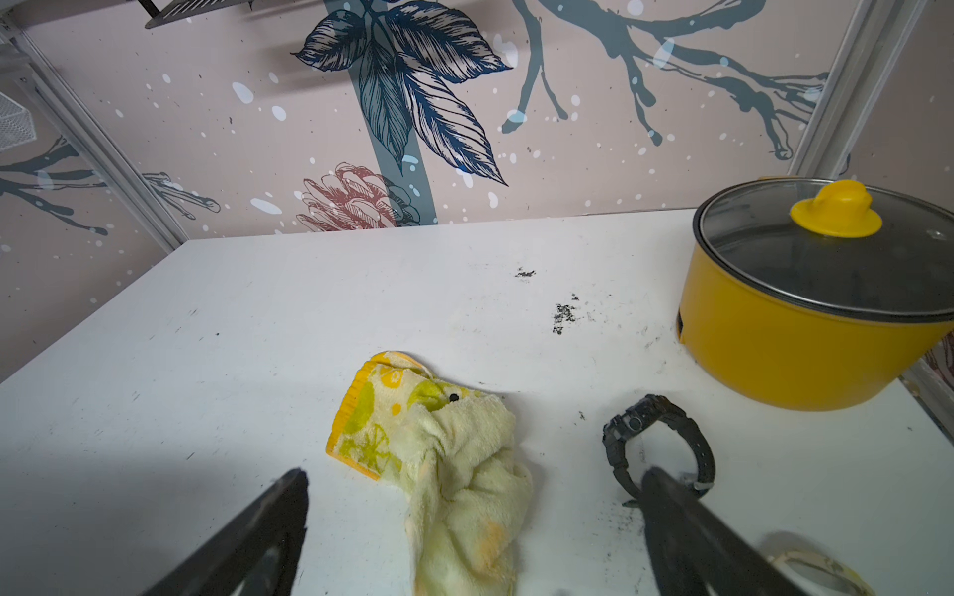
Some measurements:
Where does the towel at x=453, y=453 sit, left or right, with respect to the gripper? Left, as far as I can tell.
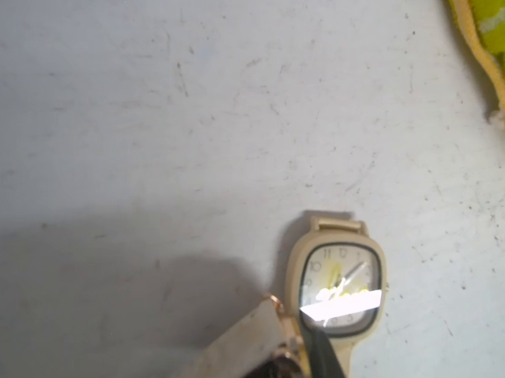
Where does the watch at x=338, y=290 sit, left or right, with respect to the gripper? Right, as far as I can tell.
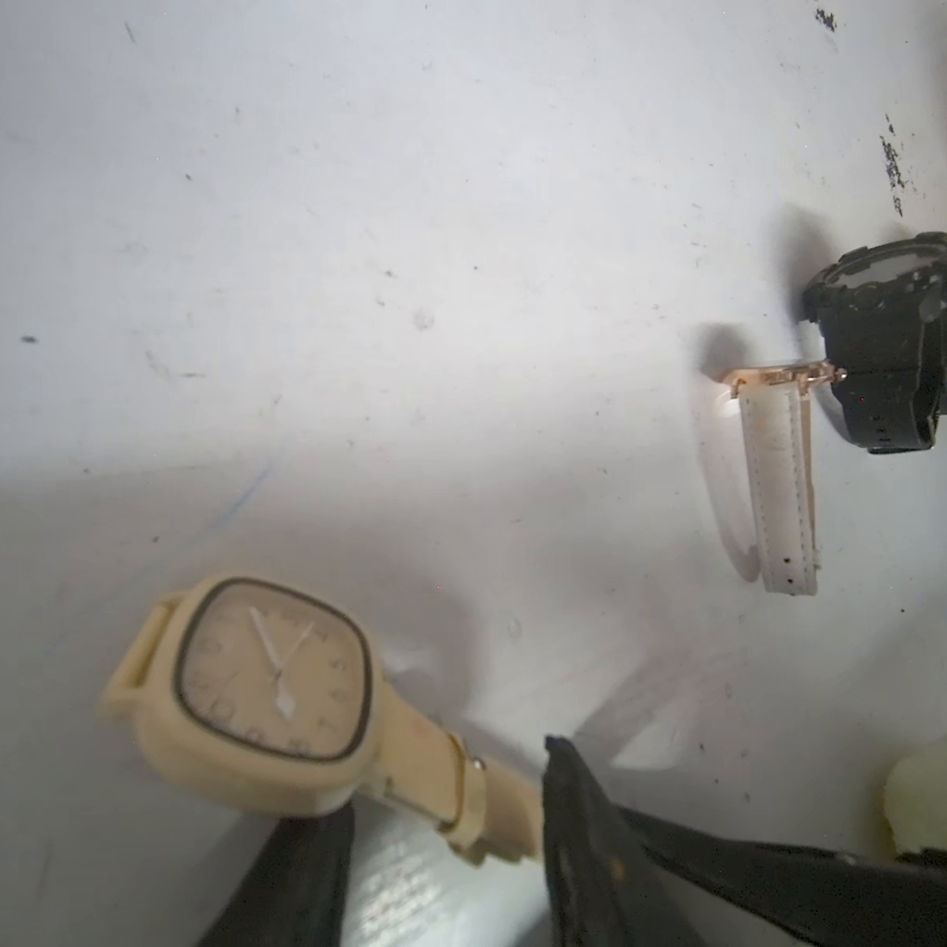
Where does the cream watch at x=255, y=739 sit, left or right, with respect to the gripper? Left, as far as I can tell.
